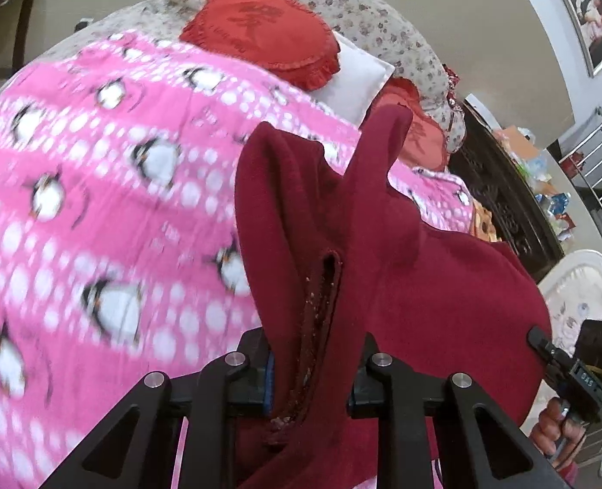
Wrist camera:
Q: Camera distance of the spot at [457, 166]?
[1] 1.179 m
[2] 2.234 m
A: 1
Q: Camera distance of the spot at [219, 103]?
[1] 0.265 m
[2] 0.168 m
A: 1
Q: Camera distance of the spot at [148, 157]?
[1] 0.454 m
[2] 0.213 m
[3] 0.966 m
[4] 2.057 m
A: 2
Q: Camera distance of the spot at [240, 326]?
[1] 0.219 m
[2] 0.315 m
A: 1
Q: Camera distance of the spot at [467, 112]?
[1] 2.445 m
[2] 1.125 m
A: 2
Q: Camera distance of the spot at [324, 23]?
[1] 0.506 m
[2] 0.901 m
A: 1
